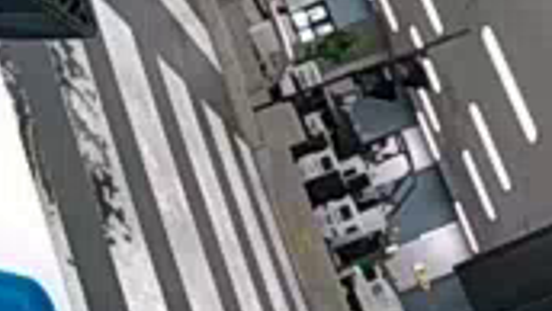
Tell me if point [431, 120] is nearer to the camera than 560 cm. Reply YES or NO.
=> NO
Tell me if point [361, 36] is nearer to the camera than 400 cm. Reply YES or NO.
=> NO
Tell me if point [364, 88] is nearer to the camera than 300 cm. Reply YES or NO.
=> NO
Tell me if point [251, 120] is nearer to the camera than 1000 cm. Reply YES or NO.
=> YES
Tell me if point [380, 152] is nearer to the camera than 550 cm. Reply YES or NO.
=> NO
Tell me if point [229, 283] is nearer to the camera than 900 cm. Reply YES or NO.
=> YES
